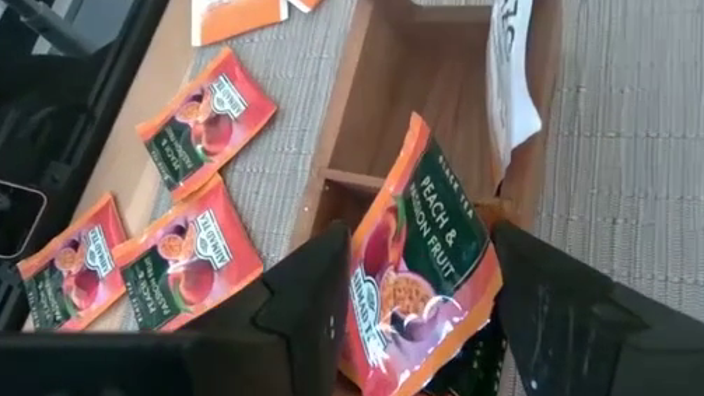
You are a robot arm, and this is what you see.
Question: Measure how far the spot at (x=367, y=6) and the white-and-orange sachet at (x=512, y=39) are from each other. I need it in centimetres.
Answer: Approximately 8.4 cm.

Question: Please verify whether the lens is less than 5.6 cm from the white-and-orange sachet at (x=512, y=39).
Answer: No.

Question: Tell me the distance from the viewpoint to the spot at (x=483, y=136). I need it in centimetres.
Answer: Approximately 19.4 cm.

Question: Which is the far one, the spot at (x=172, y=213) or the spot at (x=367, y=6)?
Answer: The spot at (x=172, y=213).

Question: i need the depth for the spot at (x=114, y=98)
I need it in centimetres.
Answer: Approximately 30.6 cm.

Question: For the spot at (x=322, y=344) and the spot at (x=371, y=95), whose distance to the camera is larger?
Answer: The spot at (x=371, y=95).

